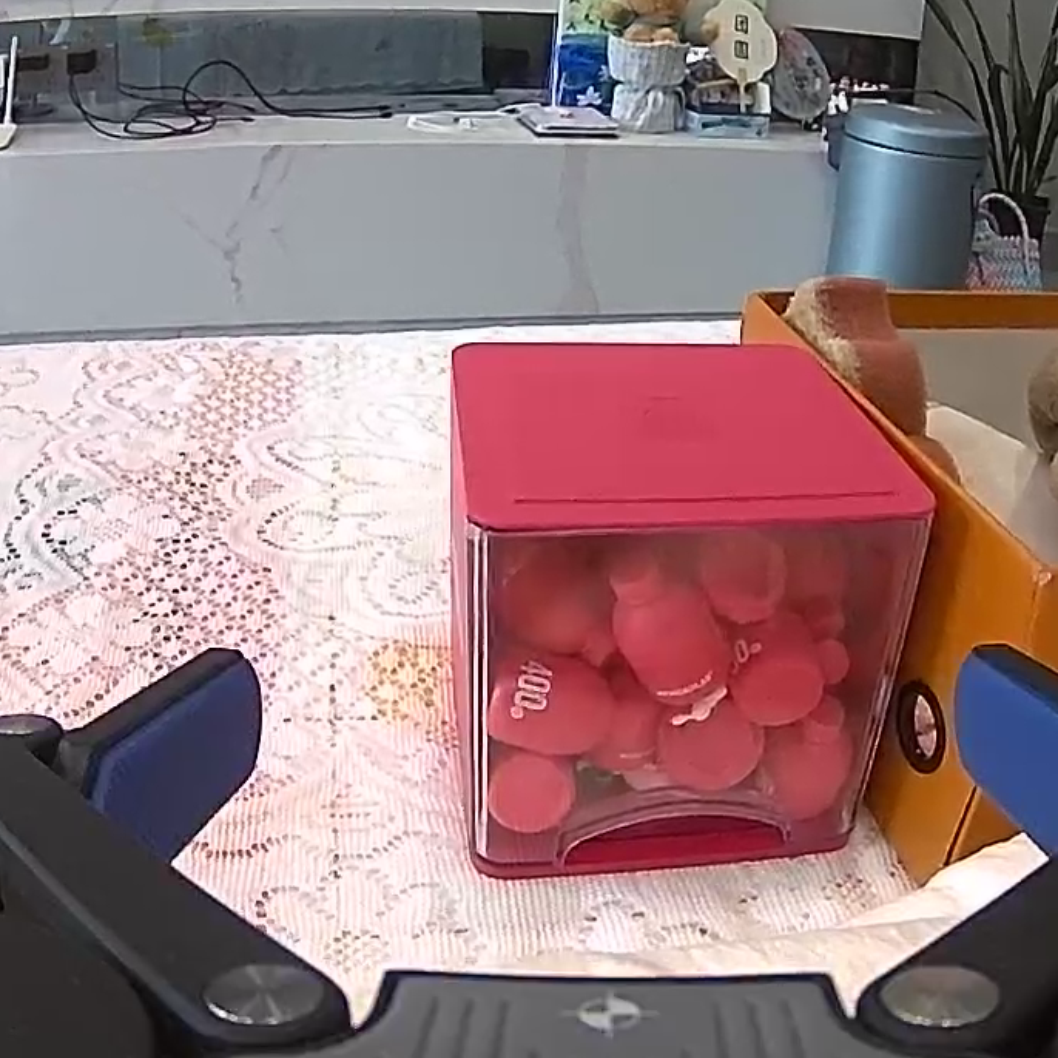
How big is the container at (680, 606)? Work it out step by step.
Real size ≈ 15.5 cm
Opposite edges: (692, 346), (692, 862)
Size in pixels = 862 - 346 = 516 px
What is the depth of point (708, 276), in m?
1.978
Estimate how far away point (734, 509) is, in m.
0.272
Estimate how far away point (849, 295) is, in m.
0.402
